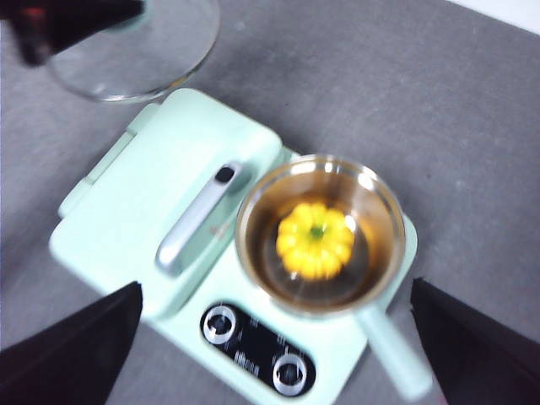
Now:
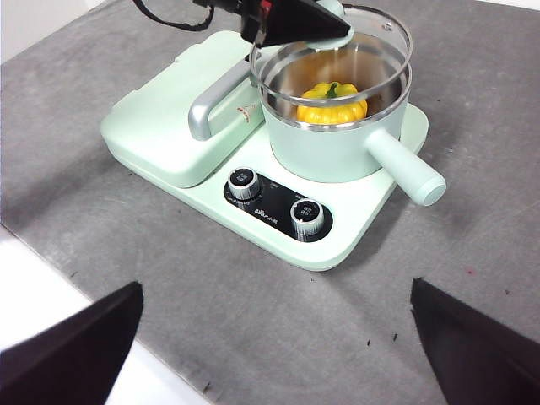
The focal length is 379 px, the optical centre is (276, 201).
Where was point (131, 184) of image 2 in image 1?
hidden
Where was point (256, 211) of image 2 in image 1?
[237, 354]
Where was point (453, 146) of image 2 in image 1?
[439, 243]
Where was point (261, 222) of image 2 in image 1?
[242, 372]
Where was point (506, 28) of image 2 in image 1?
[512, 67]
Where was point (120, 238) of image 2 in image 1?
hidden
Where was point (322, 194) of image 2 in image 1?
[304, 336]
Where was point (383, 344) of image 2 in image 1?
out of view
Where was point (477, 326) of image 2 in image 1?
on the gripper
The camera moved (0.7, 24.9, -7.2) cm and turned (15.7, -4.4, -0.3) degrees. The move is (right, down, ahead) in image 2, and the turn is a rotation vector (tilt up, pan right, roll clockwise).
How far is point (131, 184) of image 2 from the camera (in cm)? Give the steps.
Same point in image 1: hidden, so can't triangulate
Depth: about 52.8 cm
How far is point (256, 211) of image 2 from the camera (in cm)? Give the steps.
Same point in image 1: (237, 354)
Lens distortion: small
With the camera's turn undone = (237, 354) rotated by (-15.7, 4.4, 0.3) degrees = (261, 492)
Parallax in y = 492 - 211 = 281 px
Pixels from centre = 492 - 201 = 291 px
Depth = (focal length * move down - pixels from centre * move ahead) / parallax = (379 * 24.9 - 291 * (-7.2)) / 281 = (9437.1 - (-2095.2)) / 281 = 11532.3 / 281 = 41.0 cm
